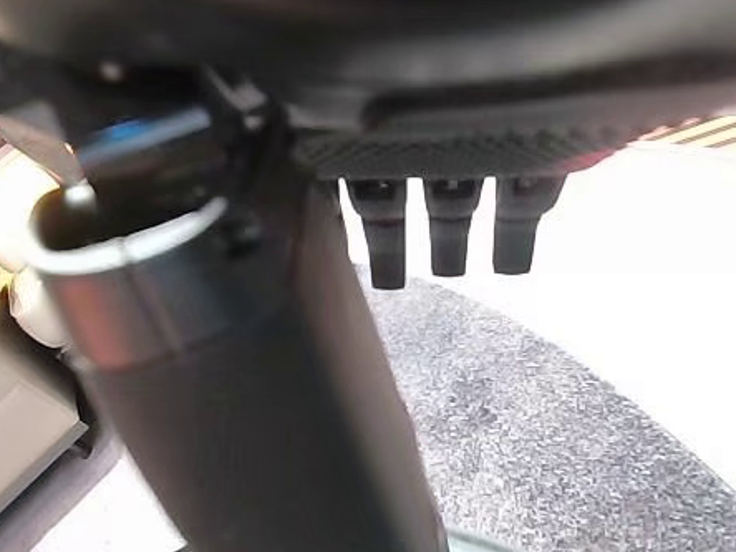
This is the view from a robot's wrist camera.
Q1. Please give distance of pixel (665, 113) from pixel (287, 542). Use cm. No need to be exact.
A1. ~7 cm

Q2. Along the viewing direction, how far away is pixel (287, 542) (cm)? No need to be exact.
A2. Looks like 6 cm.

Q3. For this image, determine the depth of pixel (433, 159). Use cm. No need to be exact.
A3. It's about 6 cm away.

